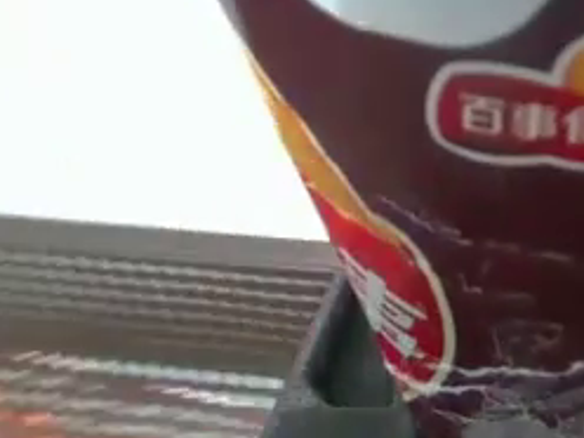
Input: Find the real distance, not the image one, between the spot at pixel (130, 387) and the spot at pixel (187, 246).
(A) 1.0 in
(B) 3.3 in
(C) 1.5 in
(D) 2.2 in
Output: B
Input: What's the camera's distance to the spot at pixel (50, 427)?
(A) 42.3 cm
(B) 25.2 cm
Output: A
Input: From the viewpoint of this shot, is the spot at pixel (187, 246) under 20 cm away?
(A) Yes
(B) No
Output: B
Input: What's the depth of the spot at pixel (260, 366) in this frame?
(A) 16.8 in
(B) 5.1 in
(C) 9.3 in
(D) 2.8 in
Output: A
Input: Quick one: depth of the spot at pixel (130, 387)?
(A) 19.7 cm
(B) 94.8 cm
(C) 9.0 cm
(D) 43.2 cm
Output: D
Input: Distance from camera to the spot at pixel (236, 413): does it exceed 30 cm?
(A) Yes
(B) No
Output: A
